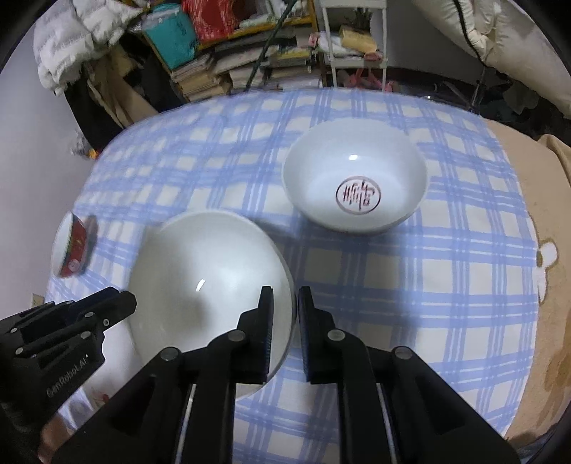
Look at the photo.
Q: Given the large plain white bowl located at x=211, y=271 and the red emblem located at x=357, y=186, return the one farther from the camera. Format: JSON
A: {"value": "red emblem"}
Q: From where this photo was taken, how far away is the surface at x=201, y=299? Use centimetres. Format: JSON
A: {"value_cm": 16.2}
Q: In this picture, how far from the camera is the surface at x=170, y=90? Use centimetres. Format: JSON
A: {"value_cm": 81.5}
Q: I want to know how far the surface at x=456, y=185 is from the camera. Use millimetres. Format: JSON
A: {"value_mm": 167}
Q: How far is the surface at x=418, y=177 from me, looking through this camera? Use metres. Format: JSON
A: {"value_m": 0.144}
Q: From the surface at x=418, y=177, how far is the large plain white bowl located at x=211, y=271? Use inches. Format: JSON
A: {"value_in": 7.0}
